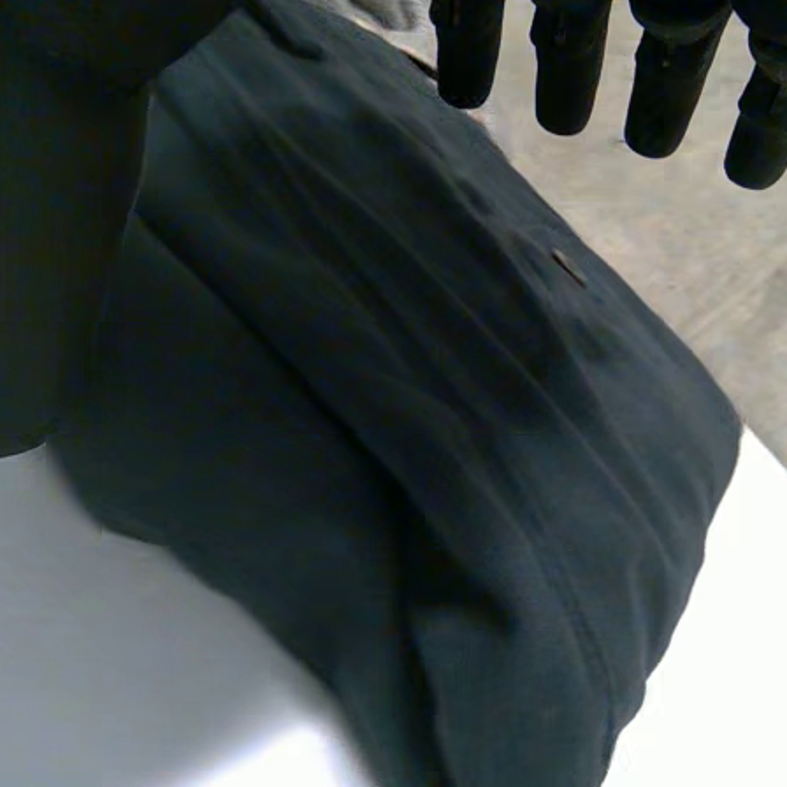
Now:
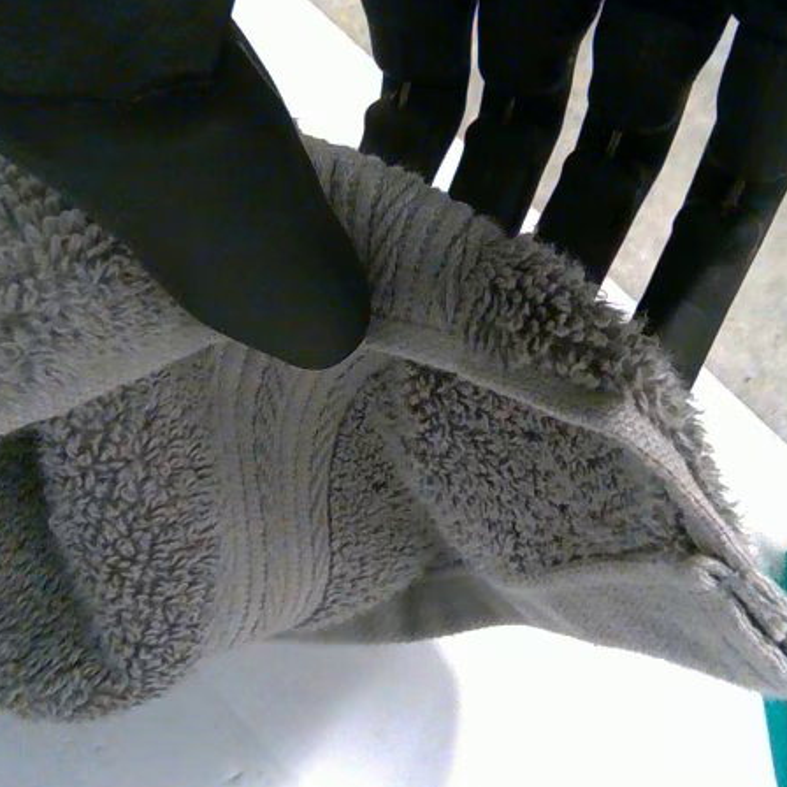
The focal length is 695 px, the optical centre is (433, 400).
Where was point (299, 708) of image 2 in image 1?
out of view
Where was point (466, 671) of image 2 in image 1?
out of view
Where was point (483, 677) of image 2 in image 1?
out of view
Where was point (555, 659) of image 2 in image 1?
out of view
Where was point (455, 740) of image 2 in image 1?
out of view
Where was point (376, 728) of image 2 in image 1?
out of view
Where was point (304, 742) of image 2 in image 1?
out of view
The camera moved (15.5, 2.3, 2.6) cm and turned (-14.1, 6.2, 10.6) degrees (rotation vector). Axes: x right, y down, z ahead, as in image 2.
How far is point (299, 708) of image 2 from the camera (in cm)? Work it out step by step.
In image 1: out of view, so can't triangulate
Depth by eye ≈ 17.0 cm
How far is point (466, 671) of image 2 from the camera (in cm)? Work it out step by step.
In image 1: out of view, so can't triangulate
Depth by eye ≈ 21.0 cm
